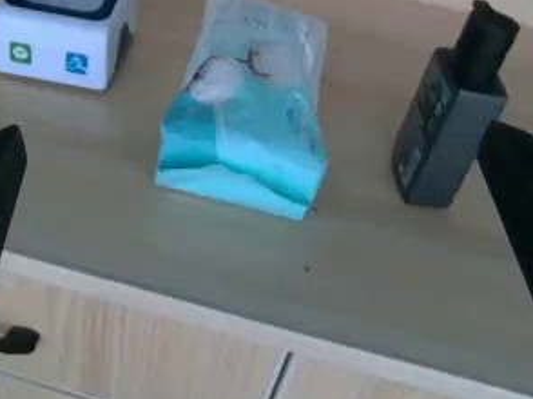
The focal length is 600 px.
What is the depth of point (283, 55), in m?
0.438
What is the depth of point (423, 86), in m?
0.421
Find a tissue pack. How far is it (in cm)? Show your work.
Pixel: (242, 147)
Opposite edges: (184, 86), (316, 119)
Size in pixels = √((316 − 184)² + (119 − 86)²) = 136 px
True size ≈ 9.2 cm
Distance from the camera = focal length × true size / size in pixels = 600 × 9.2 / 136 = 40.6 cm
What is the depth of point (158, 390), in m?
0.424
